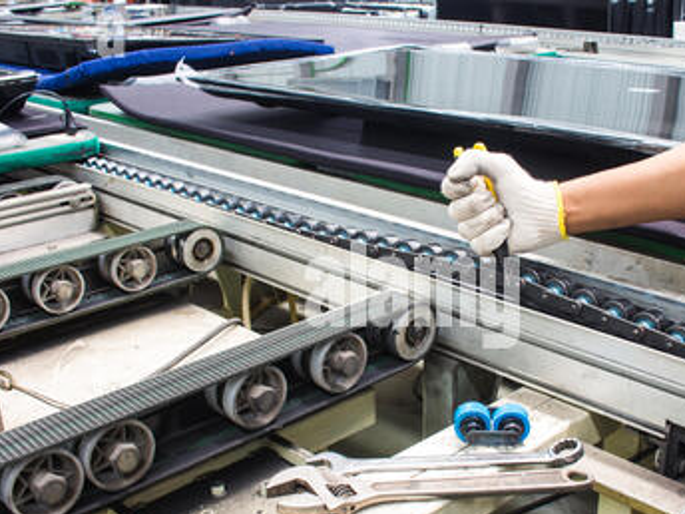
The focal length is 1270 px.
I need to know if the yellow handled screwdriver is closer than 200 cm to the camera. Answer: Yes
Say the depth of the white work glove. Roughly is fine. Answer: About 113 cm
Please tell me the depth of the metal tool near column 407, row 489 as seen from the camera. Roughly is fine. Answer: About 94 cm
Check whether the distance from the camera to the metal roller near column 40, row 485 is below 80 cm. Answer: No
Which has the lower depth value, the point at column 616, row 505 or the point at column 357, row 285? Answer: The point at column 616, row 505
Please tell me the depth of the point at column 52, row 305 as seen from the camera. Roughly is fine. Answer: About 127 cm
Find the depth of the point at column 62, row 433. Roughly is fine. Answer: About 96 cm
